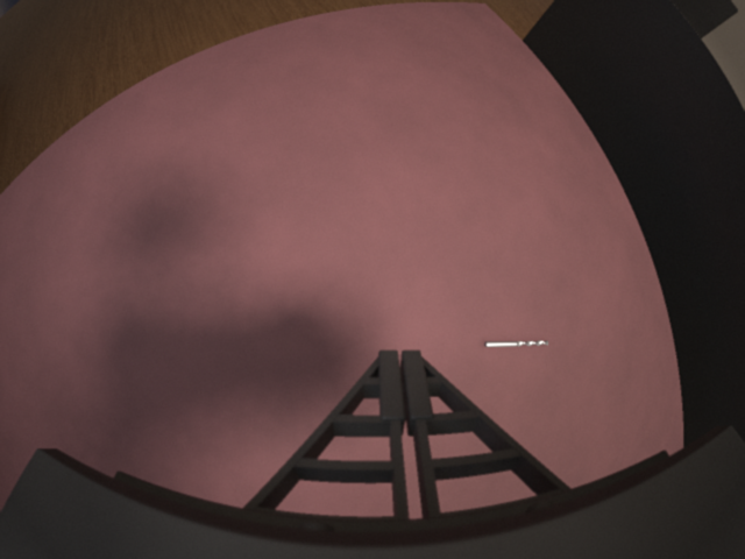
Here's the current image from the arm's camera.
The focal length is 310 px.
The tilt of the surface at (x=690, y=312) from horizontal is 90°.
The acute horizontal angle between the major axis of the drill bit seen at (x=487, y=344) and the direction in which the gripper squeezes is 3°.
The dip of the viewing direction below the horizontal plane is 77°.
